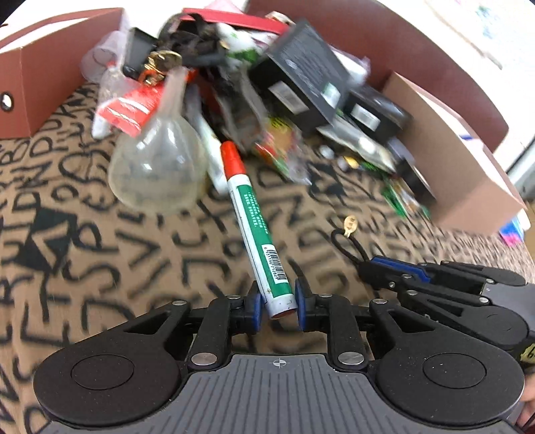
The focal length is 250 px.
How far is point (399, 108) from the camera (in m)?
0.353
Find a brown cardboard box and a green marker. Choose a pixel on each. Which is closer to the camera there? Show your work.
Brown cardboard box: at (451, 160), depth ~ 29.2 cm
Green marker: at (256, 220), depth ~ 14.9 cm
Comparison: 14.9 < 29.2
Answer: green marker
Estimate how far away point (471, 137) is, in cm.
41.8
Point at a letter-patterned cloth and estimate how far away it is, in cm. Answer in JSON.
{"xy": [100, 254], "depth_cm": 13.9}
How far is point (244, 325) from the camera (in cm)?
9.5
